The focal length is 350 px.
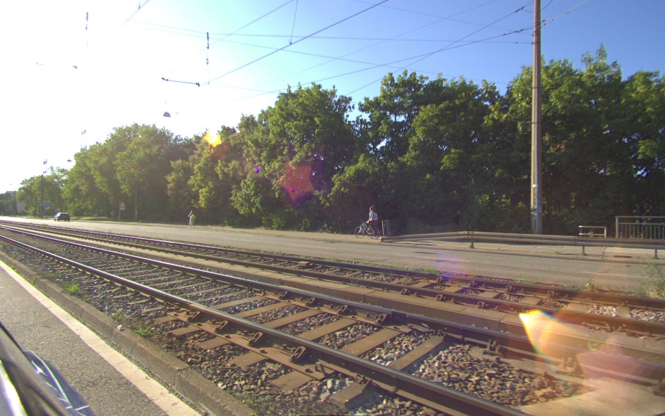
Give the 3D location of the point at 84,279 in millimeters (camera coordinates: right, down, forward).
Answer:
(-6013, 1752, 8562)

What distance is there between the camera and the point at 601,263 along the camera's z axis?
38.7 feet

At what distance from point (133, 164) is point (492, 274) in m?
58.2

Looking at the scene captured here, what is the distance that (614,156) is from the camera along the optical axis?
1931 cm

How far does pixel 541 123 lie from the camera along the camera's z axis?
56.7ft

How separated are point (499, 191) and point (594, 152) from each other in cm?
459

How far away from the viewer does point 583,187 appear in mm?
17422

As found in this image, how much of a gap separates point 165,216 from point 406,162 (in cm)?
4270

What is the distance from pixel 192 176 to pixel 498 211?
38675mm

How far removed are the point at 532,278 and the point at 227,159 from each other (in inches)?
1493

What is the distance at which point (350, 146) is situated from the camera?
2852 centimetres

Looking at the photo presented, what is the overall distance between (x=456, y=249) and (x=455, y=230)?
4330 millimetres

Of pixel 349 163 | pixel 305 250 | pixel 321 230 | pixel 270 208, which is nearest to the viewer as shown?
pixel 305 250

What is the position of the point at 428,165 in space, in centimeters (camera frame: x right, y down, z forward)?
(639, -252, 2192)

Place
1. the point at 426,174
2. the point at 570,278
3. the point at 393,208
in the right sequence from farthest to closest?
1. the point at 393,208
2. the point at 426,174
3. the point at 570,278

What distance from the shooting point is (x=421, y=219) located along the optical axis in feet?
70.2

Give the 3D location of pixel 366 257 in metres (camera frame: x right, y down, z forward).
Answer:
(1.54, 1.94, 13.68)

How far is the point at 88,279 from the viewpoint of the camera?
325 inches

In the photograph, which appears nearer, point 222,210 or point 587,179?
point 587,179

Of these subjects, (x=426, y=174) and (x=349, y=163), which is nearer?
(x=426, y=174)

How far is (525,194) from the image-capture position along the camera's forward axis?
67.6ft

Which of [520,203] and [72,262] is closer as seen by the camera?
[72,262]

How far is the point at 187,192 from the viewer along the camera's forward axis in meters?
44.1
